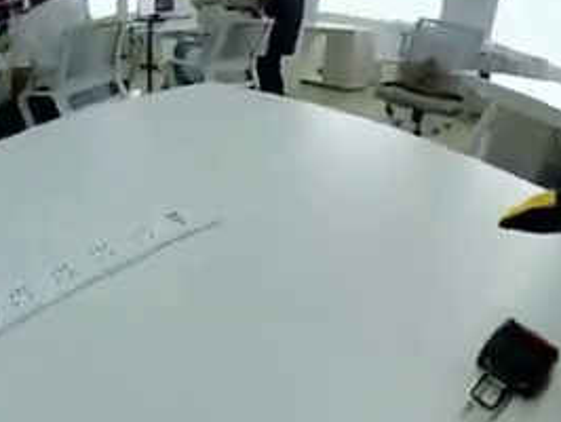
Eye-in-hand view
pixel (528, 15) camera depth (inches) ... 137.9
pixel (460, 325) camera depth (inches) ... 12.6
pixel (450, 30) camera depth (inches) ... 99.6
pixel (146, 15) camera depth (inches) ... 130.2
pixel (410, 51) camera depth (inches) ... 102.8
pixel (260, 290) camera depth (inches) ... 13.8
